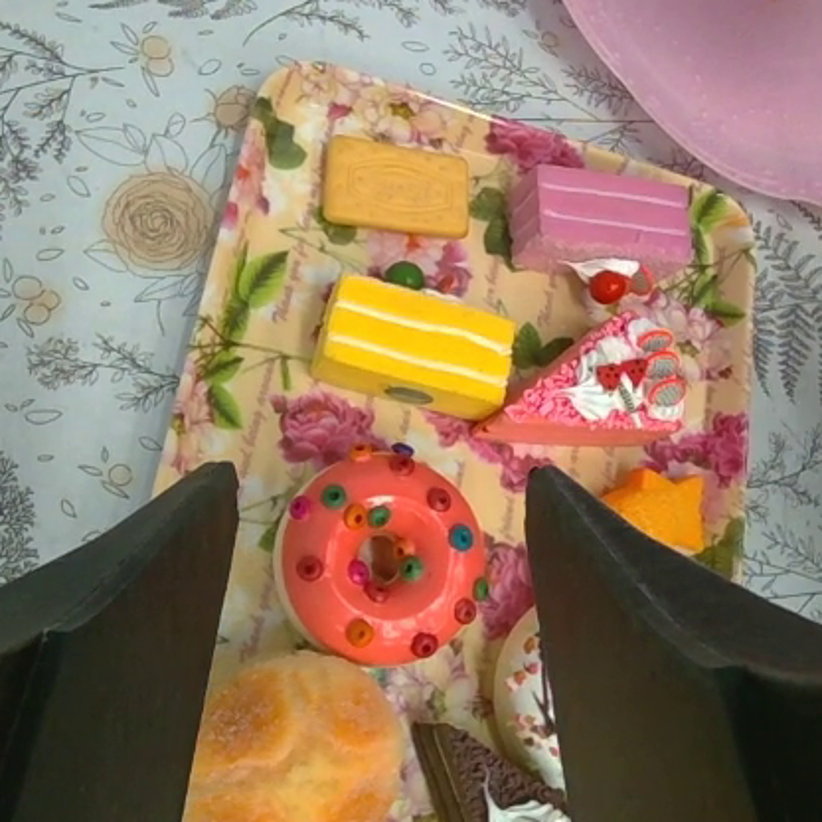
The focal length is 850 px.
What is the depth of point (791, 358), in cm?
36.6
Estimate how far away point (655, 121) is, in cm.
37.8
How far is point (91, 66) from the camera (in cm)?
31.5
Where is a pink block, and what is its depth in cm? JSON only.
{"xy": [601, 216], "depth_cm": 32.0}
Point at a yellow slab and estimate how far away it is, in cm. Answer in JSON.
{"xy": [417, 344], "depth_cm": 28.6}
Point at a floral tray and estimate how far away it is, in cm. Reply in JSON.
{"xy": [234, 317], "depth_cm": 30.1}
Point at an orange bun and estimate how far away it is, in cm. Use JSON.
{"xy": [301, 753], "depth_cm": 23.8}
